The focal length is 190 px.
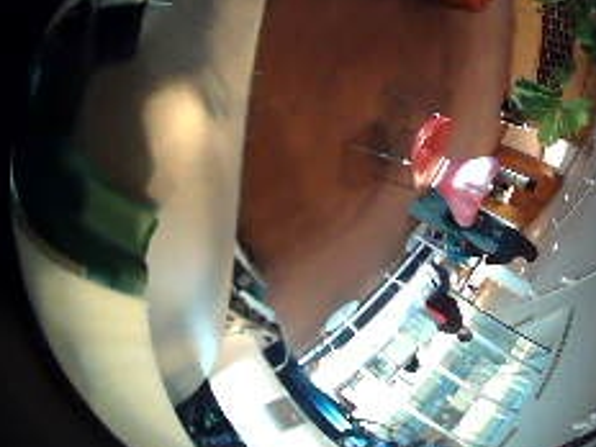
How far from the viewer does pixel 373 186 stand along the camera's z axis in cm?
144.6

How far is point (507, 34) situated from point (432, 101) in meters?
3.99

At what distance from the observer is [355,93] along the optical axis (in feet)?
2.90

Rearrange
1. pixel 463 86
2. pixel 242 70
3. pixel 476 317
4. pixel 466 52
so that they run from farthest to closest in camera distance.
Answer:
pixel 476 317, pixel 463 86, pixel 466 52, pixel 242 70

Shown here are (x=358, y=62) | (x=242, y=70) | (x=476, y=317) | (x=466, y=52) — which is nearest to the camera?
(x=242, y=70)

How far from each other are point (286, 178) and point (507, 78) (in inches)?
243.09

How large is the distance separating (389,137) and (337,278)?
146.1cm

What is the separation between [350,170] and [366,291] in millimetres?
2153

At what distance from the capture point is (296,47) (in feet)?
2.06

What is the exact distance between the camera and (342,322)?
291.7 cm

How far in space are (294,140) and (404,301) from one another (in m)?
3.40

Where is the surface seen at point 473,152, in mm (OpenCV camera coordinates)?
(3524, -1323, 2637)

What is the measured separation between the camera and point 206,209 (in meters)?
0.09

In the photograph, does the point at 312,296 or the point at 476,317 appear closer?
the point at 312,296

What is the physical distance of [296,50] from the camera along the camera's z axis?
63.6 centimetres

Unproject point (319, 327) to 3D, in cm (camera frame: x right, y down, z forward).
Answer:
(22.0, 141.2, 252.7)

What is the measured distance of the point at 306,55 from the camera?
2.182 feet

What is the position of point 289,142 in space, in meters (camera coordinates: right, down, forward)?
(-0.059, -0.390, 0.910)

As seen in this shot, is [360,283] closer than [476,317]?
Yes

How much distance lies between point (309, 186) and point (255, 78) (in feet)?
2.12

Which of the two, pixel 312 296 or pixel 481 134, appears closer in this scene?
pixel 312 296

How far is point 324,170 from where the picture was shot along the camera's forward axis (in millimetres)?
1117

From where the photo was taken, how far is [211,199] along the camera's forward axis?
0.289ft
